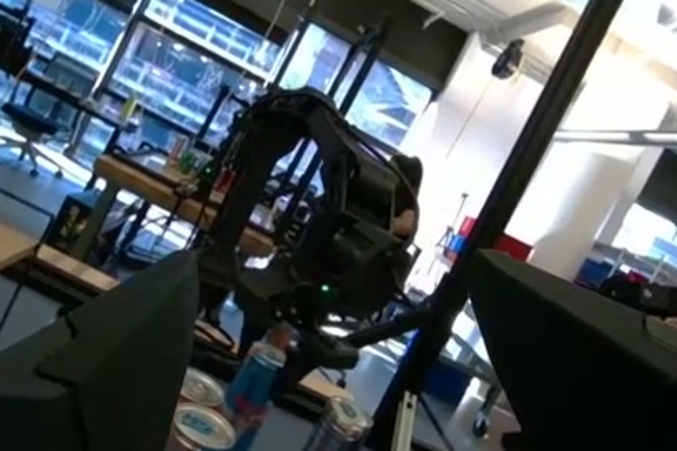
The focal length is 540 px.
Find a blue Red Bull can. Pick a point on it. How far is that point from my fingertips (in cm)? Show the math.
Where the fingertips would meet: pixel (334, 273), depth ≈ 11.0 cm
Blue Red Bull can: pixel (248, 400), depth ≈ 48.6 cm
Forward = object depth - fingertip depth = 48.6 - 11.0 = 37.6 cm
Right of the fingertips ≈ -4.3 cm
Down from the fingertips ≈ 18.1 cm
Straight-line distance = √(forward² + right² + down²) = √(37.6² + (-4.3)² + 18.1²) = 42.0 cm
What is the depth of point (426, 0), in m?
4.830
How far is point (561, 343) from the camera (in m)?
0.077
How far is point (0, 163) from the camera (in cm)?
413.0
